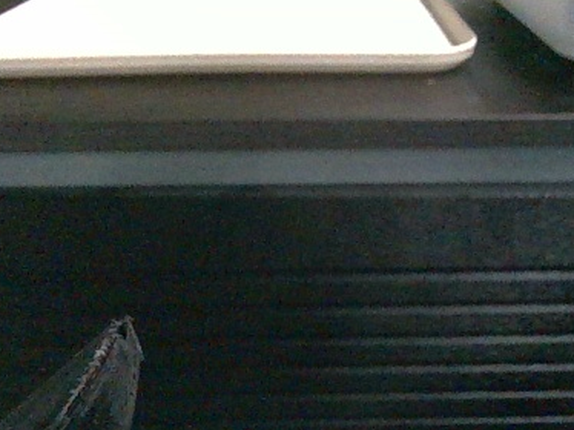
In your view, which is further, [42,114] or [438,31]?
[438,31]

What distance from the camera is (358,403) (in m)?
0.370

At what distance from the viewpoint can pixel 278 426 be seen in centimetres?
38.4

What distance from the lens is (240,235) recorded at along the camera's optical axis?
0.316 m

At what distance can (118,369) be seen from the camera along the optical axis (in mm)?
94

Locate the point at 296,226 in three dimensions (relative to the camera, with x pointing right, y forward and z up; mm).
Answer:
(5, 312, -6)

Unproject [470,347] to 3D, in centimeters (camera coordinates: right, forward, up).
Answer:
(10.4, 34.5, -7.5)

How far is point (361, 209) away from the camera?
307 millimetres

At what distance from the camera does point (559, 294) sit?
1.062ft

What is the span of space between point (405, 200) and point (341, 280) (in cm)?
5.7

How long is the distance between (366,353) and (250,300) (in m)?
0.074

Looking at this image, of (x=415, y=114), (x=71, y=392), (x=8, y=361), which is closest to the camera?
(x=71, y=392)

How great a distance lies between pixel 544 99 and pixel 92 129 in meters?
0.219

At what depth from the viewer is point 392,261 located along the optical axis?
1.054 ft

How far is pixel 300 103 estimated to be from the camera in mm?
308

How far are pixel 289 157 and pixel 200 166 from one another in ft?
0.143

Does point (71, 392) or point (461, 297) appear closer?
point (71, 392)

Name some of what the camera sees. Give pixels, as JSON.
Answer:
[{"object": "beige tray", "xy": [212, 23]}]
